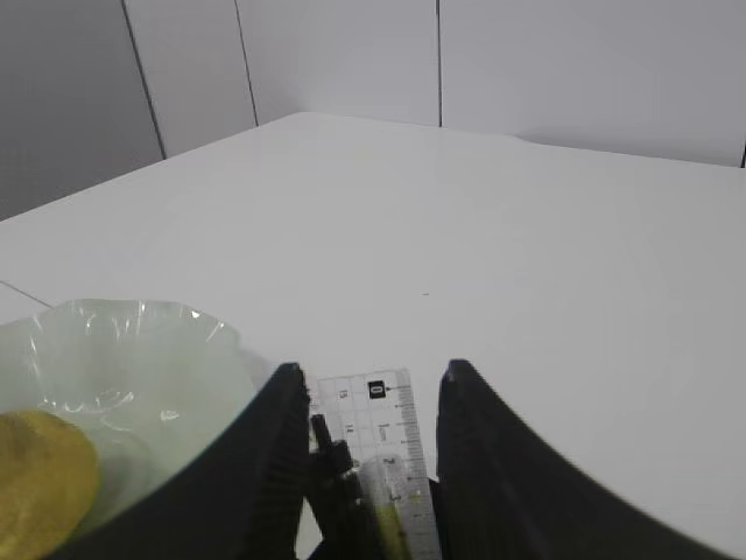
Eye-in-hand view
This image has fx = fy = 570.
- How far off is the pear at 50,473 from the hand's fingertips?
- approximately 8.5 inches
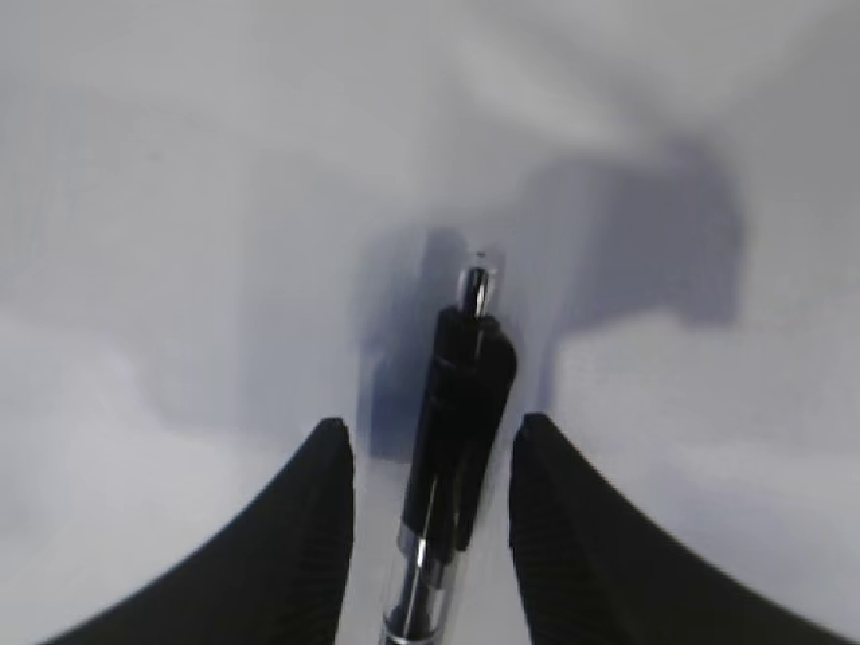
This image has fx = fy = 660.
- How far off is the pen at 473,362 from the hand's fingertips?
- approximately 0.6 inches
